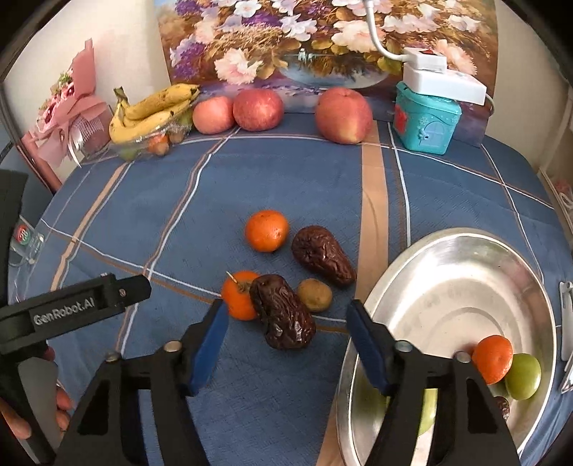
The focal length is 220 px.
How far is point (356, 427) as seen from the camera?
0.301 feet

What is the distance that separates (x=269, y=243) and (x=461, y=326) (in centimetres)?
17.7

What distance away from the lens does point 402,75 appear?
21.7 cm

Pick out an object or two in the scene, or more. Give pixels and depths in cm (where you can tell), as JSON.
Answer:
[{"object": "pink bouquet", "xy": [68, 107]}, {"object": "dark wrinkled date", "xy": [282, 317], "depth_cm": 12.1}, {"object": "small brown fruit", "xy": [314, 294], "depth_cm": 14.7}, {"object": "metal plate", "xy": [447, 283], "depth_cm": 14.7}, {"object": "green fruit", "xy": [524, 376]}, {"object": "mandarin", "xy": [492, 358]}]

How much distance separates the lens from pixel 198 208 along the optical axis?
22.5 cm

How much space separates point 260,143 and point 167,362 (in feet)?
0.902

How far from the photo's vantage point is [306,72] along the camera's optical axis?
10.22 inches

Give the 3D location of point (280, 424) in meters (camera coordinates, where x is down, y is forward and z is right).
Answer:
(0.124, 0.116, -0.004)

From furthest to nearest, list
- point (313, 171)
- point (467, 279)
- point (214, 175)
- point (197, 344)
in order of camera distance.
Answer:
point (214, 175), point (313, 171), point (467, 279), point (197, 344)

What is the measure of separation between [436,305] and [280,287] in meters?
0.128

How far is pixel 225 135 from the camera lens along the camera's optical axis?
301mm

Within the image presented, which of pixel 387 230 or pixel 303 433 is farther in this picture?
pixel 387 230

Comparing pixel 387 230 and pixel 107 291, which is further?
pixel 387 230

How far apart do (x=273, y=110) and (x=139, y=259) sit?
25.7cm

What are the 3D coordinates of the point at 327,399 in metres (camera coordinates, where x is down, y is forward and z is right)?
(0.105, 0.122, 0.028)

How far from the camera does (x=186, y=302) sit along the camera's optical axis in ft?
0.564

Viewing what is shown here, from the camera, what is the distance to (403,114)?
0.221 metres

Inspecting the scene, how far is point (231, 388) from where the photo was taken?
13.3 cm
